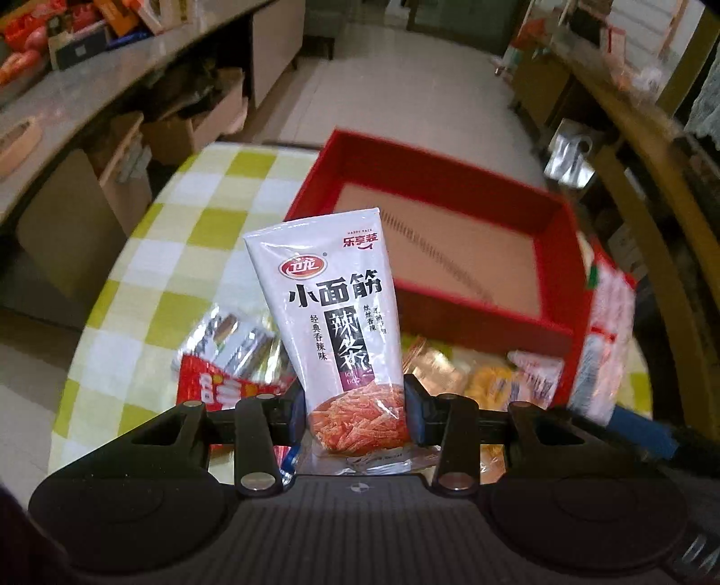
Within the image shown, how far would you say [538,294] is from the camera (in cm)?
33.8

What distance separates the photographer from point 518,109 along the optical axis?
1.184m

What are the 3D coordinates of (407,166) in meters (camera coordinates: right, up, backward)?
(0.053, 0.155, -0.349)

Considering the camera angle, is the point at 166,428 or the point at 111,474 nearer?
the point at 111,474

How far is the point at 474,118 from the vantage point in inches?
42.20

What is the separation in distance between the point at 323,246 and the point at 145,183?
1.614 feet

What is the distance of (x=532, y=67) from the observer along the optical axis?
3.047 ft

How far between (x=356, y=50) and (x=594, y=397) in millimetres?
1756

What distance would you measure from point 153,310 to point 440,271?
0.283 metres

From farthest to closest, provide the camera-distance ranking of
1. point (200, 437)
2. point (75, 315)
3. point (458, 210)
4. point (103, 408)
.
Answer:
point (458, 210) → point (75, 315) → point (103, 408) → point (200, 437)

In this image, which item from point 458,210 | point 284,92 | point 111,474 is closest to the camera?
point 111,474

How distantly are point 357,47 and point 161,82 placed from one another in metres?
1.277

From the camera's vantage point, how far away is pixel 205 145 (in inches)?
21.87

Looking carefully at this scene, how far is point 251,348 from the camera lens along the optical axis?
254mm

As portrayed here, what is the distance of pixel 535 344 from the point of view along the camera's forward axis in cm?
26.2

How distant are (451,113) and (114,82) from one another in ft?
3.664

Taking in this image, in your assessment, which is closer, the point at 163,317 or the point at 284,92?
the point at 163,317

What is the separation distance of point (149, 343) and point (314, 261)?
200 millimetres

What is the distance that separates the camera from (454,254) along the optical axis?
34.7cm

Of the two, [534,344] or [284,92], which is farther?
[284,92]

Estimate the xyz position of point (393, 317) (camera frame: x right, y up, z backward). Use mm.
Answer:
(15, -5, -153)

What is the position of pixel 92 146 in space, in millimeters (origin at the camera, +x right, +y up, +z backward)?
(-397, 237, -339)

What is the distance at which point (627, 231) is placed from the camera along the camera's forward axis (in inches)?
22.64
